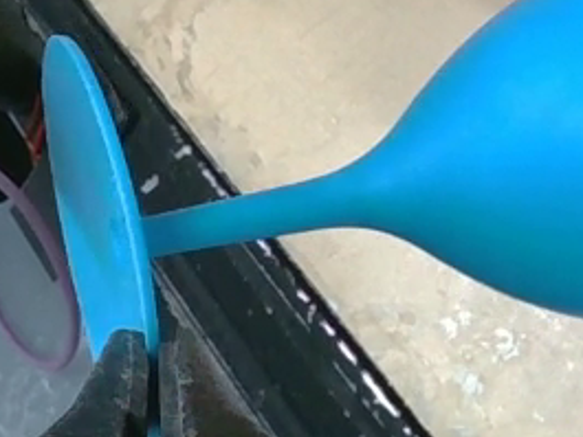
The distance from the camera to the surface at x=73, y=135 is 16.8 cm.
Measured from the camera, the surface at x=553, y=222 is 17.3 cm away.
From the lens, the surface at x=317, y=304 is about 45.5 cm away.
